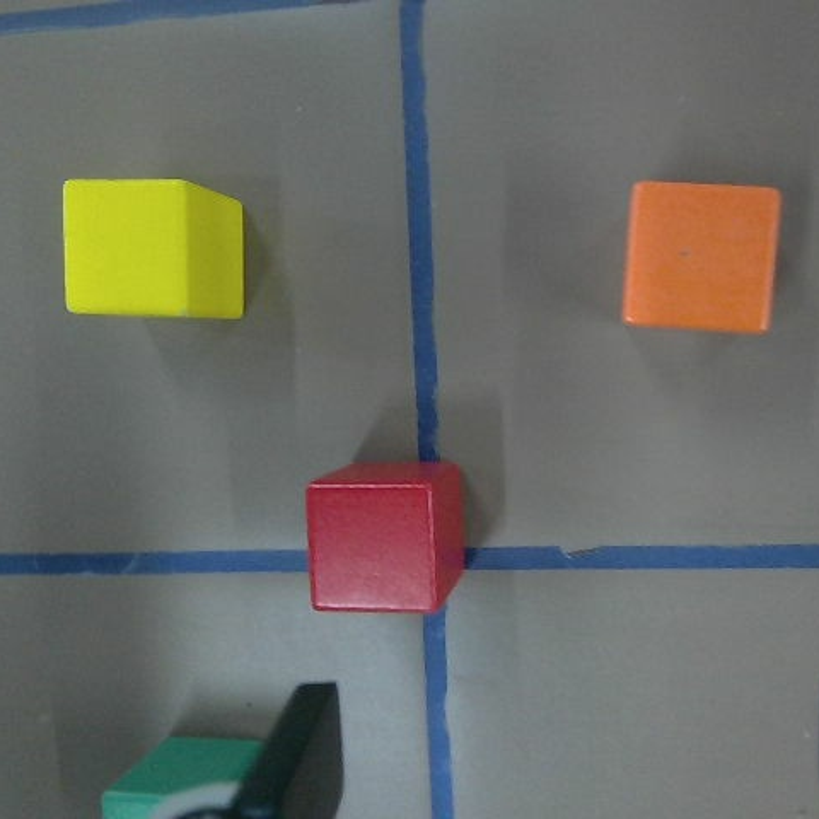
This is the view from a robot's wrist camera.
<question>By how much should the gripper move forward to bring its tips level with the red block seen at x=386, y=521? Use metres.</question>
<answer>Estimated 0.131 m.</answer>
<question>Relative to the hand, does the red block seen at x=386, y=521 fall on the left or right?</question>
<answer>Hmm, left.</answer>
